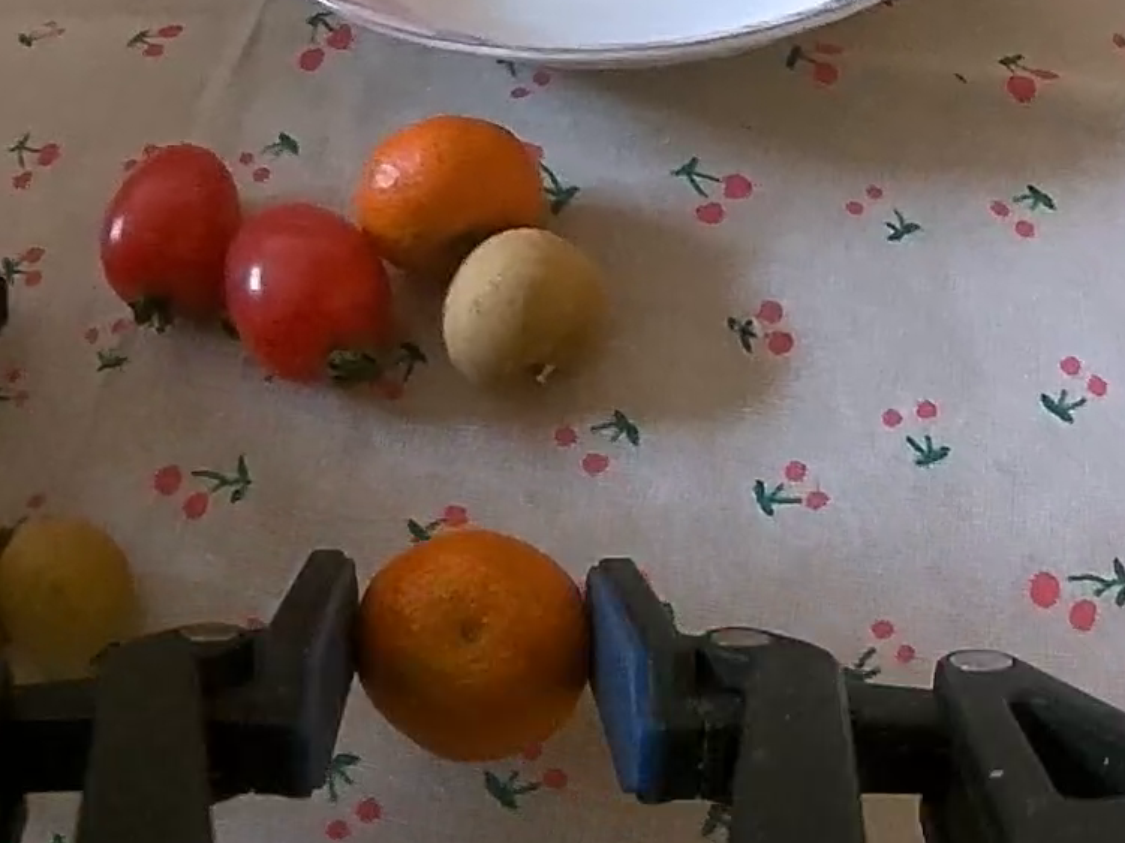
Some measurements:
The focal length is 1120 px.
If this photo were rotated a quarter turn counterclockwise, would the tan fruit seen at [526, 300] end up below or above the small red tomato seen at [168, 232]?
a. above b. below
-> a
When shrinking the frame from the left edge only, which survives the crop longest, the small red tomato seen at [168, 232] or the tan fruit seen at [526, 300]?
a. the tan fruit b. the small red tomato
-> a
